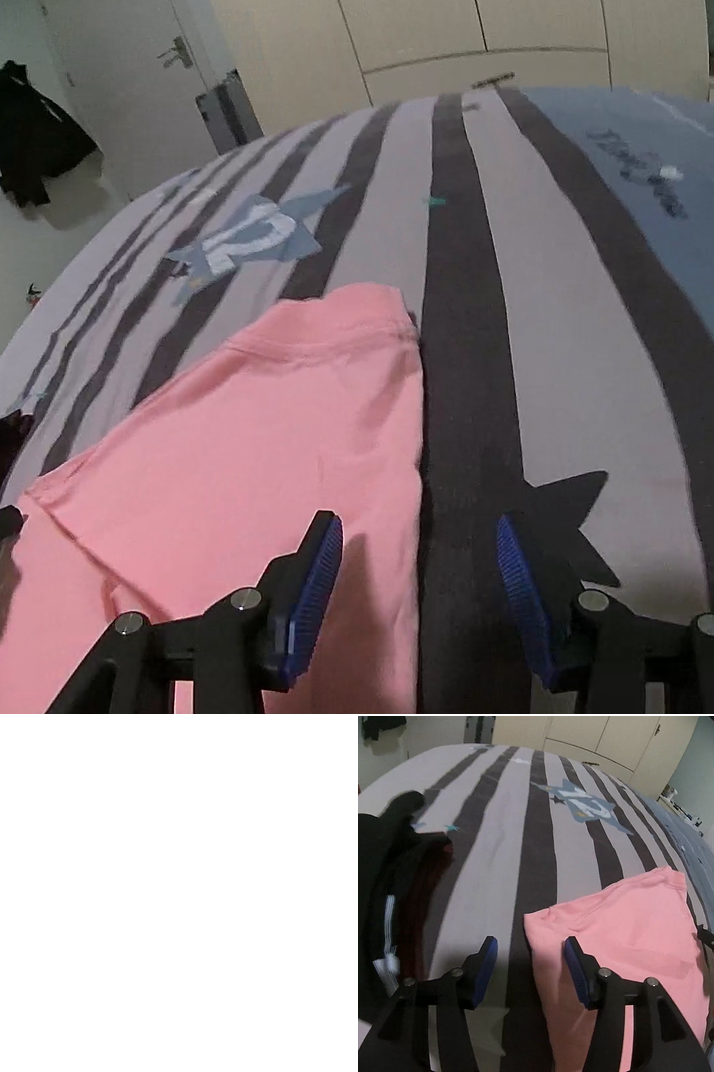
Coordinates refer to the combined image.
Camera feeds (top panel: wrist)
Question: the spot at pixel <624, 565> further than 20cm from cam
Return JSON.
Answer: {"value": false}

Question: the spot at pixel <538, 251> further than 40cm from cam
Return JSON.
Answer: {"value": false}

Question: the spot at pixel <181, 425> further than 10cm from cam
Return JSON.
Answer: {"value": true}

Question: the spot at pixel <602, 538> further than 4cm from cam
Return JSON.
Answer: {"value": true}

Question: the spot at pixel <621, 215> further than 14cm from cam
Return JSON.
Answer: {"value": true}

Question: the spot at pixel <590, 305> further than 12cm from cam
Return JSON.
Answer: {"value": true}

